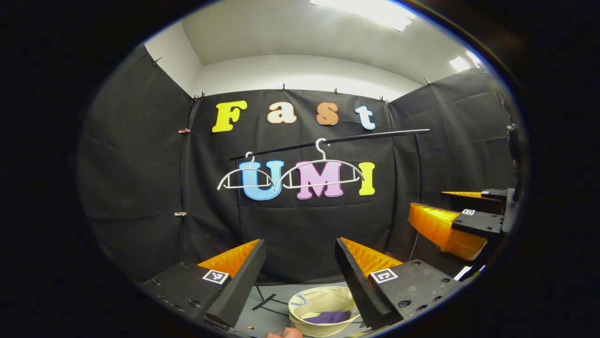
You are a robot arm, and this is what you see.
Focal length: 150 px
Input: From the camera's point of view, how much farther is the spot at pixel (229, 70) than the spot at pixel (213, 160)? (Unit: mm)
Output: Looks like 374 millimetres.
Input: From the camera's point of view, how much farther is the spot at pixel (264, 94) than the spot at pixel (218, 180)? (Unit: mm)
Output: Looks like 153 millimetres.
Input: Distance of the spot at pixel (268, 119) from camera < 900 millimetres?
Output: nope
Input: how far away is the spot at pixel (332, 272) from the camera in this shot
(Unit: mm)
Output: 997 millimetres or so.
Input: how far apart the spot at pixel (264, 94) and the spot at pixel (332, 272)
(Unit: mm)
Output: Somewhere around 1869 millimetres.
